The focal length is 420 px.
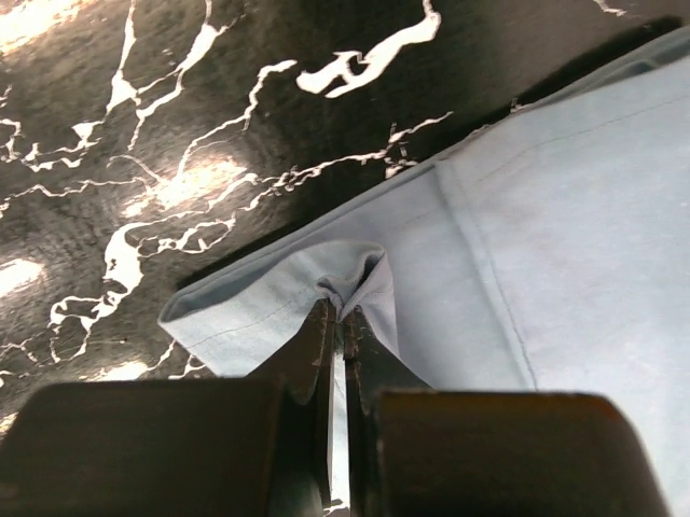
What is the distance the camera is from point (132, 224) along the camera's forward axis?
0.548 feet

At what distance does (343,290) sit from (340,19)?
94 mm

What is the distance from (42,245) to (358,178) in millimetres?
130

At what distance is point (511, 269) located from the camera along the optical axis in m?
0.200

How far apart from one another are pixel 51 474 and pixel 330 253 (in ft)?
0.458

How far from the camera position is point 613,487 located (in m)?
0.029

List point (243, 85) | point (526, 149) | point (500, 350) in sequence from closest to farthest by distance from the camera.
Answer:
point (243, 85), point (526, 149), point (500, 350)

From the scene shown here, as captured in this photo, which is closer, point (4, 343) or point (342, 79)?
point (342, 79)

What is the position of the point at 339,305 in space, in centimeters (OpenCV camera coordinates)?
(-0.3, 1.6, 15.4)

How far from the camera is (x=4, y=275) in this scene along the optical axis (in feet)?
0.562

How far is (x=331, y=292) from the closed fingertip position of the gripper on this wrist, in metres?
0.018

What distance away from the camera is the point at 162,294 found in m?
0.185

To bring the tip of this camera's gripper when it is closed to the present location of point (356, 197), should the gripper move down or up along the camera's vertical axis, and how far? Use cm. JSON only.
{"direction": "up", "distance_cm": 4.6}

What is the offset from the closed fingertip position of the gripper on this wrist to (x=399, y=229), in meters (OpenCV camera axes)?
(0.024, -0.033, 0.031)

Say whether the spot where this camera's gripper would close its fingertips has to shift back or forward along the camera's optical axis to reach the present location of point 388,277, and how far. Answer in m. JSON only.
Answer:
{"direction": "forward", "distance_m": 0.029}

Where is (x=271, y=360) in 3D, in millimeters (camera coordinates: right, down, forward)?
(-17, 22, 93)

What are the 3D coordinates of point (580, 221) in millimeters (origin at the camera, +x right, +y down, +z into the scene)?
(107, -19, 191)

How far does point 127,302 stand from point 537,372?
0.217m

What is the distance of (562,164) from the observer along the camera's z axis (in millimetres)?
174

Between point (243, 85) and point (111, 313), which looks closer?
point (243, 85)

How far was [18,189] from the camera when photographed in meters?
0.154

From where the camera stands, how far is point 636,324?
0.229 m

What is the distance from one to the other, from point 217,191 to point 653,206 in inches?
7.61

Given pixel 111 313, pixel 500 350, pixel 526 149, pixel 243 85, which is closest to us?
pixel 243 85

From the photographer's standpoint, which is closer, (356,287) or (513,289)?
(356,287)

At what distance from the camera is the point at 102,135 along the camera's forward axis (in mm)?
148

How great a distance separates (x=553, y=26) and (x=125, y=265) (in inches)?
7.47
